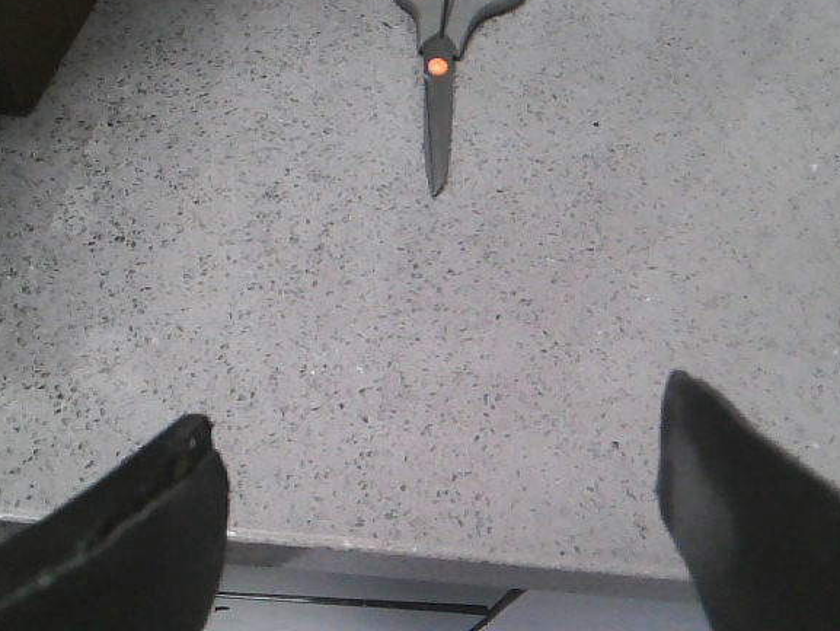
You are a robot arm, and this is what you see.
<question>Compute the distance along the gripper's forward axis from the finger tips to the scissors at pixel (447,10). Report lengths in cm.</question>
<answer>Looks like 32.5 cm.</answer>
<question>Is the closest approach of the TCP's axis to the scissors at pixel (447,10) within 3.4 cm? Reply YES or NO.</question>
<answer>NO</answer>
